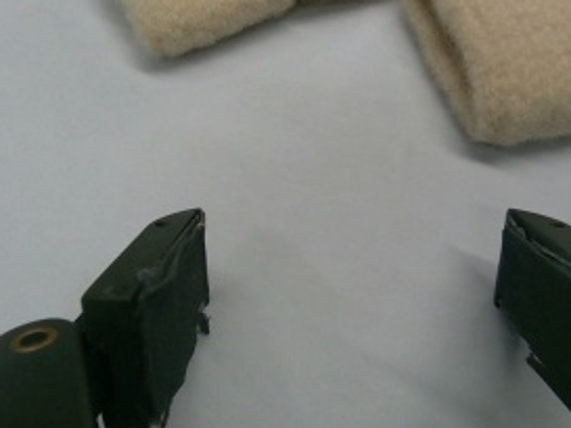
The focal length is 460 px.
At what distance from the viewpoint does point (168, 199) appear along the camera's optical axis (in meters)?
0.126

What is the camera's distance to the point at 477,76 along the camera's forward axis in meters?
0.118

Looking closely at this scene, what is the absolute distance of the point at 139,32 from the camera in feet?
0.473

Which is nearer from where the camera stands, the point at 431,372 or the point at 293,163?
the point at 431,372

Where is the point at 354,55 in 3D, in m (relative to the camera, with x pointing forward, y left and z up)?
(0.149, -0.023, 0.053)

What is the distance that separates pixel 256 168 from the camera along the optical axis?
130mm

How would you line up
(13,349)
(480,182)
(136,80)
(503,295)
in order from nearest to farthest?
(13,349) → (503,295) → (480,182) → (136,80)

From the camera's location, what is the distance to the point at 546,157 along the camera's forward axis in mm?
126

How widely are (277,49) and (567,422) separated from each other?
133mm

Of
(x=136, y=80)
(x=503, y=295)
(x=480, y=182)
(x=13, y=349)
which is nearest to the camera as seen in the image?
(x=13, y=349)

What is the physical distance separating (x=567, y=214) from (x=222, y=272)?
0.303ft

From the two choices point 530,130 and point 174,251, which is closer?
point 174,251

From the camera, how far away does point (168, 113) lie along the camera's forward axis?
141 mm

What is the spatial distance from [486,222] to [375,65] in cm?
6.3

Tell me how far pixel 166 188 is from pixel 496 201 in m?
0.091

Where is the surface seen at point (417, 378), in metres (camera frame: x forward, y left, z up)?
(0.100, -0.030, -0.037)

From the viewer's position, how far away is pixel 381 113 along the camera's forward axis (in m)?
0.137

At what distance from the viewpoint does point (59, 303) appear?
114 mm

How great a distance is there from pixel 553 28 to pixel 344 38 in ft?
0.209

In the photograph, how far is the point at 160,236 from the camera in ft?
0.272

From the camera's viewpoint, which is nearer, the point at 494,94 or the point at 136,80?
the point at 494,94

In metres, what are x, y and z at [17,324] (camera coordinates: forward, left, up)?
(0.112, 0.064, -0.026)

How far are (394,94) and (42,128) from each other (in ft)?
0.352
